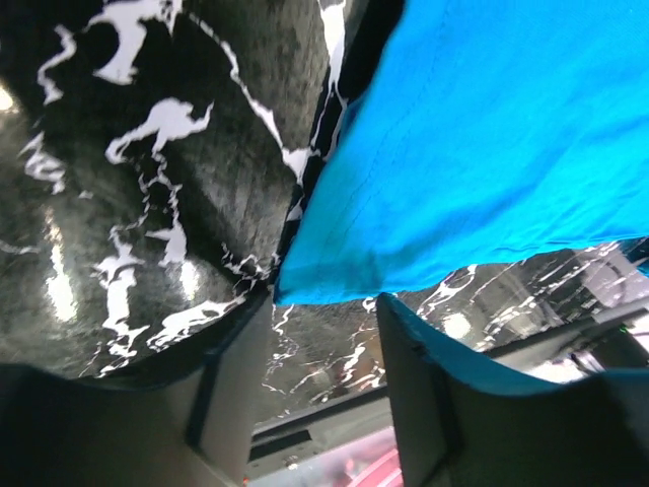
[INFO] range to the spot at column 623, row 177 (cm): 19
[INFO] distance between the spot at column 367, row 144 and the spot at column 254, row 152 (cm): 3
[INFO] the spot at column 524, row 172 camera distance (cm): 14
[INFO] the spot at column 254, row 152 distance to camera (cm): 10
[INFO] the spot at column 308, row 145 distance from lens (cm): 10
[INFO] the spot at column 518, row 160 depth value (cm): 14
